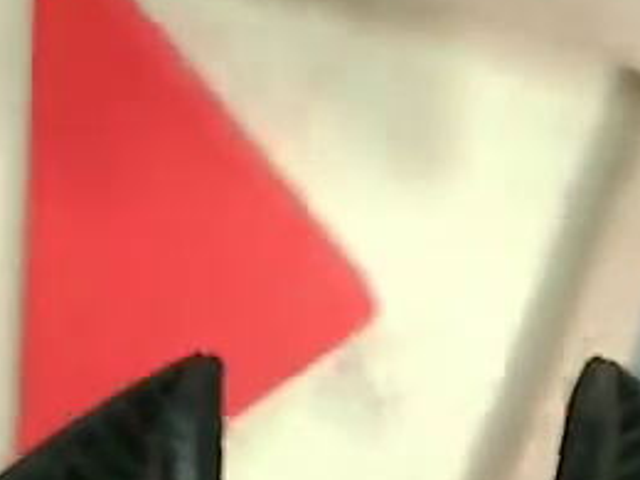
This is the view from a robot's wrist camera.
1. how about the red triangle @ column 134, row 208, is it farther than 0.07 m from the camera
Yes or no?
yes
2. I'd like the distance from the camera to the spot at pixel column 432, row 217. Report lengths in metres. Round it.
0.15 m
3. Estimate depth: the spot at pixel column 313, row 345. Report lengths in metres. Round it.
0.16 m
4. Tell me the distance from the viewpoint to the spot at pixel column 429, row 316. Report lengths in metres. Round it.
0.16 m
